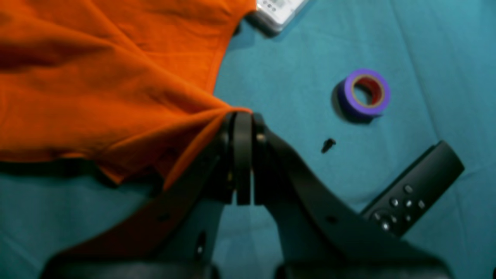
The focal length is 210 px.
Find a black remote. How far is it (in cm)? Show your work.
Pixel: (414, 199)
Endpoints: (400, 175), (430, 206)
Apparent span = sqrt((430 - 400)^2 + (206 - 175)^2) = 43 px
True span ≈ 4.2 cm
Depth = focal length * true span / apparent span = 210 * 4.2 / 43 = 20.5 cm
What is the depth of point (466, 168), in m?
0.24
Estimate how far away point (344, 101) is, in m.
0.23
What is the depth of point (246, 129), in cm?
9.7
